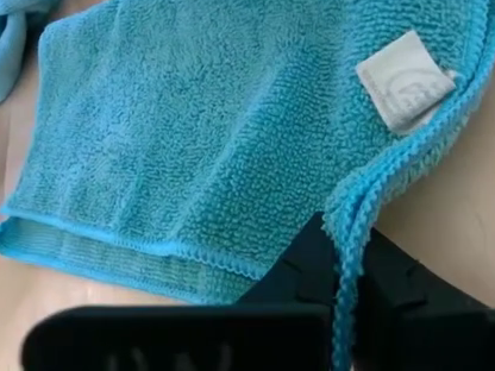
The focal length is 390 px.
Jaw opening for the white tag at pixel x=402, y=77? 1.9 centimeters.
Between the white tag at pixel x=402, y=77 and the blue towel at pixel x=212, y=134, which is further from where the shot was taken? The blue towel.
